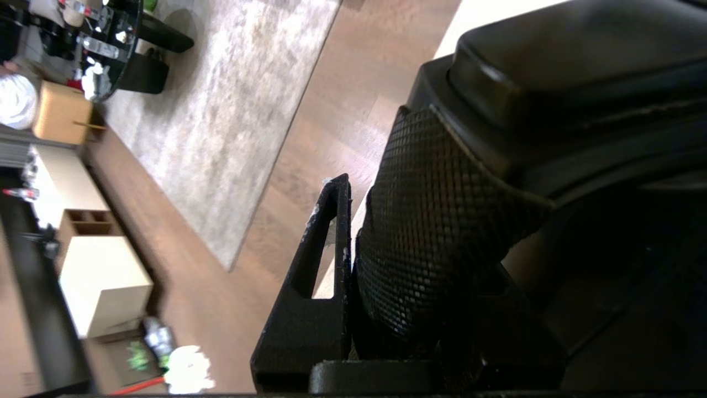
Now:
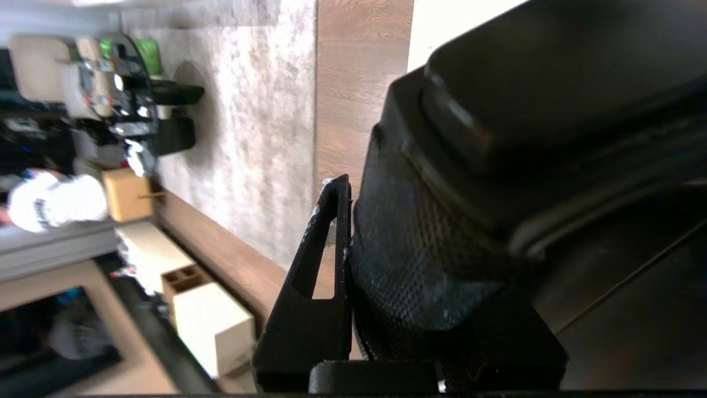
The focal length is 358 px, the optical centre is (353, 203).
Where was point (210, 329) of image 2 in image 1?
[98, 284]
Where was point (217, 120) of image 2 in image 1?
[195, 77]
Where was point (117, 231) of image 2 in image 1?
[32, 148]
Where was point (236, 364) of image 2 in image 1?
[114, 330]
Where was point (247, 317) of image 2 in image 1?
[146, 283]
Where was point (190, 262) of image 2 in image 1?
[104, 208]
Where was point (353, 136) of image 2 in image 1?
[326, 139]
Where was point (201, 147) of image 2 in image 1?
[167, 96]
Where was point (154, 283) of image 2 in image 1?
[52, 216]
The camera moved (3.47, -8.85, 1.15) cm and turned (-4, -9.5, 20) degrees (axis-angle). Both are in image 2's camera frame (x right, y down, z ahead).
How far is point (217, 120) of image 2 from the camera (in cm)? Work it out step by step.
Same point in image 1: (195, 77)
Lens distortion: small
With the camera's turn undone = (195, 77) rotated by (4, 9.5, -20) degrees = (223, 108)
Parallax in y = 108 − 120 = -12 px
Pixels from centre = 108 − 203 = -95 px
Depth = (focal length × move down − pixels from centre × move ahead) / parallax = (358 × (-8.85) − (-95) × 1.15) / (-12) = (-3168.3 − (-109.25)) / (-12) = -3059.05 / (-12) = 254.9 cm
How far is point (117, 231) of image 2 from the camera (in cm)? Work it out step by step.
Same point in image 1: (32, 148)
Lens distortion: small
With the camera's turn undone = (32, 148) rotated by (4, 9.5, -20) degrees = (121, 222)
Parallax in y = 222 − 231 = -9 px, too small to triangulate
Depth ≈ 366.2 cm
